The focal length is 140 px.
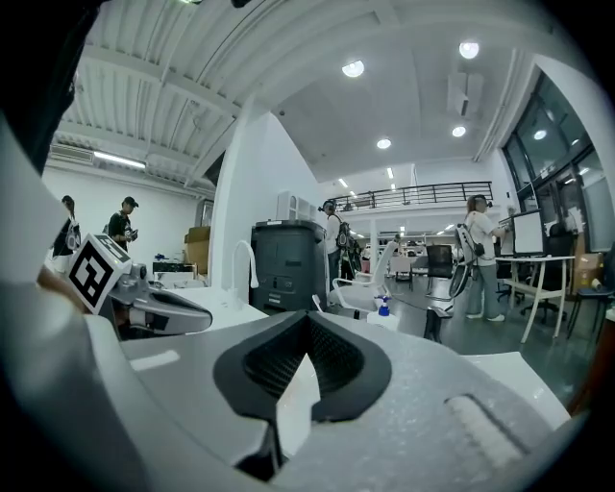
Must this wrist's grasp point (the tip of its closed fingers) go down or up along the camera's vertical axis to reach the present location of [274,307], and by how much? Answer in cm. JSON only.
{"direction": "down", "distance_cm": 42.4}

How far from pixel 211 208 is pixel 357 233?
17.201ft

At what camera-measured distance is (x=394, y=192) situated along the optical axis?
4982 millimetres

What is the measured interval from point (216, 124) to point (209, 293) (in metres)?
2.294

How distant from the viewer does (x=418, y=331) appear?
1232 mm

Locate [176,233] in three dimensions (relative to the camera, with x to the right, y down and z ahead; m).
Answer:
(-3.429, -0.249, 3.036)

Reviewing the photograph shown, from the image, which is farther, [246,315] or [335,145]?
[335,145]

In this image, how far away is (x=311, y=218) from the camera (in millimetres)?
3038

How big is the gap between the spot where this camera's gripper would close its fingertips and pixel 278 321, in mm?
22

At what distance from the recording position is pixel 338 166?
5789mm

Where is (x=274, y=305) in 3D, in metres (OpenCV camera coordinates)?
(-0.250, 0.462, 1.028)

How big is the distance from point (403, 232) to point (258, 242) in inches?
212.51

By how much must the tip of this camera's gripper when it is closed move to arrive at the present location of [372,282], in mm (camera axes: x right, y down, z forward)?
(466, 222, 861)

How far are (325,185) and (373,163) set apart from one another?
241.3cm

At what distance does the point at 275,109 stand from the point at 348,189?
4361 millimetres

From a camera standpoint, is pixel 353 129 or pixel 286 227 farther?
pixel 353 129

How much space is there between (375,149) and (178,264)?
639.8 centimetres

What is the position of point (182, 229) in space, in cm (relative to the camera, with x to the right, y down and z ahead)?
(-335.4, -38.3, 317.0)

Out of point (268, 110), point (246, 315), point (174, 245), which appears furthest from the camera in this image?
point (174, 245)

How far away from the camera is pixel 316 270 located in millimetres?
1078

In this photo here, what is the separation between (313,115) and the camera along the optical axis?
3.647 meters

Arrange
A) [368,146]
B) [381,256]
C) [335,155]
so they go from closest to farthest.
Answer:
[381,256], [368,146], [335,155]

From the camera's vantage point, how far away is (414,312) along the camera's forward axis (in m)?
1.687

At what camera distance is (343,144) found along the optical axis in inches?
183.72

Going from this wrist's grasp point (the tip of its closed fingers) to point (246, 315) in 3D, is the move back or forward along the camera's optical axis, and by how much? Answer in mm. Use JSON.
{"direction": "forward", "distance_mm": 458}

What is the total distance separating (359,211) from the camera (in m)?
5.626
